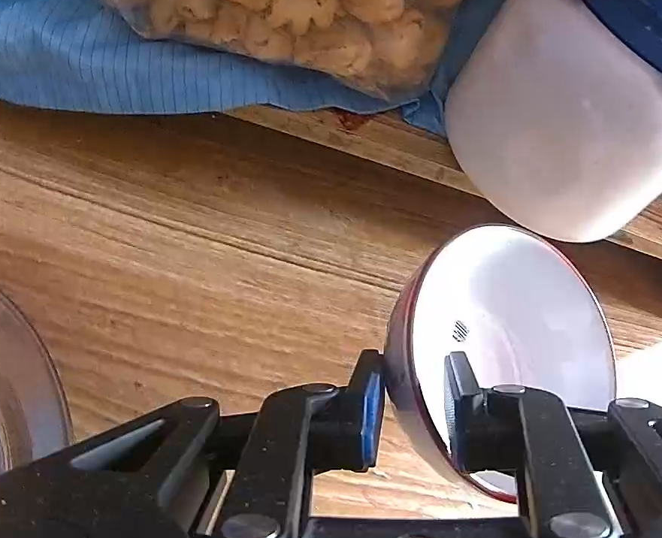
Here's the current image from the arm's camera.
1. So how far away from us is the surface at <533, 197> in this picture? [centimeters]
22.7 cm
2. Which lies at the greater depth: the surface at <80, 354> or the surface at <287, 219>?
the surface at <287, 219>
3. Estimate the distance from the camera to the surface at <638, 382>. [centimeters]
30.6 cm
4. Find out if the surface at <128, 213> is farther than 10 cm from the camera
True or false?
true
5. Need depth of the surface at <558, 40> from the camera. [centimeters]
18.4 cm
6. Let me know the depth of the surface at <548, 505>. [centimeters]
6.3 cm
